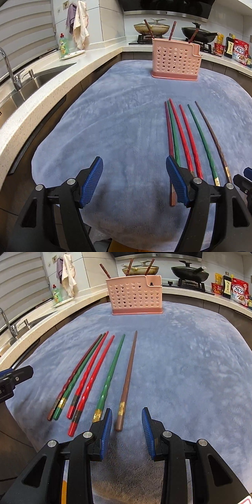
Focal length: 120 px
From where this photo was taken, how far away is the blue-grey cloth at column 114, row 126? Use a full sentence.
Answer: The range from the camera to the blue-grey cloth at column 114, row 126 is 9.7 inches.
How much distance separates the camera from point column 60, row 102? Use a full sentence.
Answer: Point column 60, row 102 has a depth from the camera of 12.8 inches.
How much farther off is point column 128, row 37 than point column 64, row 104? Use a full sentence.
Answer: The distance from the camera to point column 128, row 37 exceeds that to point column 64, row 104 by 29.9 inches.
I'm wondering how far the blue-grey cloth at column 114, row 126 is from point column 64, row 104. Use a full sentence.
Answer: Measured in 3D, the distance from point column 64, row 104 to the blue-grey cloth at column 114, row 126 is 8.3 inches.
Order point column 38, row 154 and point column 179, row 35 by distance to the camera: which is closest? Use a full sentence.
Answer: In this photo, of point column 38, row 154 and point column 179, row 35, the one closer to the camera is point column 38, row 154.
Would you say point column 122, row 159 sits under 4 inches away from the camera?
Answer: nope
